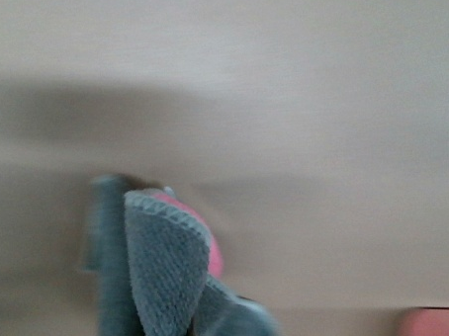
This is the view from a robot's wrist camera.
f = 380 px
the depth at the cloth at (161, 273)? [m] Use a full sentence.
In this image, the depth of the cloth at (161, 273) is roughly 0.125 m.
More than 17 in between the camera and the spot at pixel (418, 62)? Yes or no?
No
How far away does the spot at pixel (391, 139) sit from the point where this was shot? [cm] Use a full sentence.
The camera is separated from the spot at pixel (391, 139) by 25.3 cm.
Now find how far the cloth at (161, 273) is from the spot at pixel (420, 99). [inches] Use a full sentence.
The actual distance between the spot at pixel (420, 99) and the cloth at (161, 273) is close to 8.2 in.
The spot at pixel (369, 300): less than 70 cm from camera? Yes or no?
Yes
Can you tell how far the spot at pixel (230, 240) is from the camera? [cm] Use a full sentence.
From where the picture was taken, the spot at pixel (230, 240) is about 24.4 cm away.
